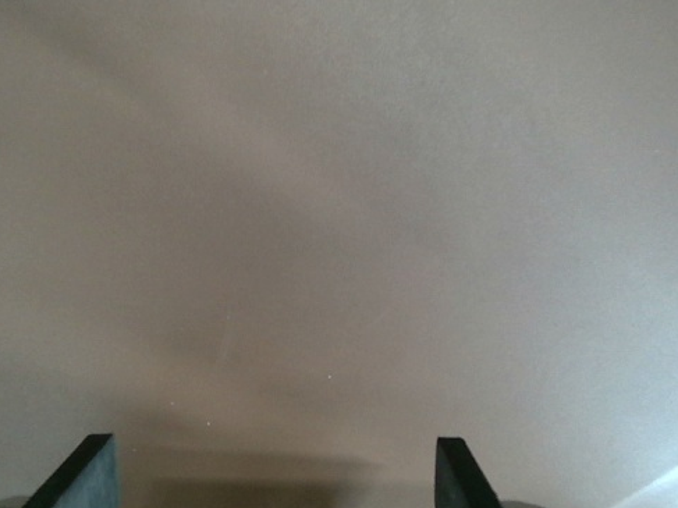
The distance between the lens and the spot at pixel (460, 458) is 14 centimeters.
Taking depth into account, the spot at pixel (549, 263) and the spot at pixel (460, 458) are 27 centimeters apart.
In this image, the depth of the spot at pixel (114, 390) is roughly 35 centimeters.
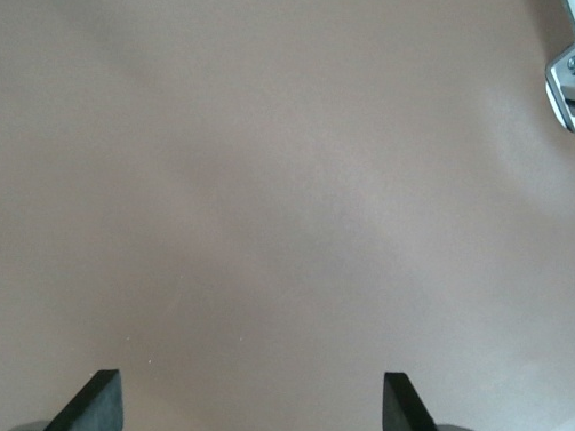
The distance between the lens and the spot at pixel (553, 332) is 56 centimeters.
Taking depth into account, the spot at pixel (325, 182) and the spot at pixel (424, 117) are 11 centimeters apart.
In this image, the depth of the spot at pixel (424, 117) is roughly 41 centimeters.
